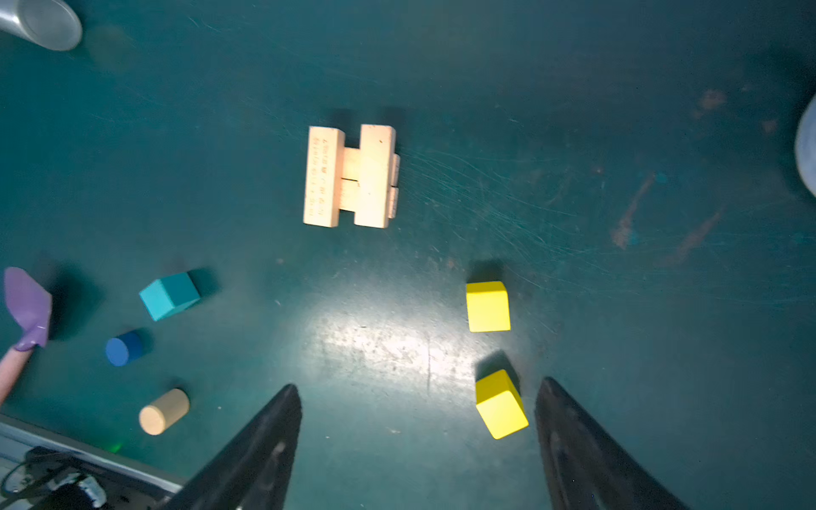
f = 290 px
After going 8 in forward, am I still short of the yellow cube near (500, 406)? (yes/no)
No.
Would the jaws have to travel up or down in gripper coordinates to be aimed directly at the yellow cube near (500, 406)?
down
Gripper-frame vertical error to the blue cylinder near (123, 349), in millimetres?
154 down
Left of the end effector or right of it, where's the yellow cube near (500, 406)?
right
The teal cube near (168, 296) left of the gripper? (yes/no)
Yes.
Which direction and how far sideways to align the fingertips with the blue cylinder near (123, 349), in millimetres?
304 to the left
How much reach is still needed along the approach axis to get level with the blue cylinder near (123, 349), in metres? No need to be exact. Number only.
0.16
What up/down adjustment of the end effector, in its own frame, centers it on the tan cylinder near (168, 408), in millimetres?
197 down
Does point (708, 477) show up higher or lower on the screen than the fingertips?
Lower.
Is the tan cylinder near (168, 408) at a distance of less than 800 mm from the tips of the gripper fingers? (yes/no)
Yes.
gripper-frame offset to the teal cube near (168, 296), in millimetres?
229 to the left, 86 down and 162 forward
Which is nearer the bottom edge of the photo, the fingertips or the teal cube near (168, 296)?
The fingertips.
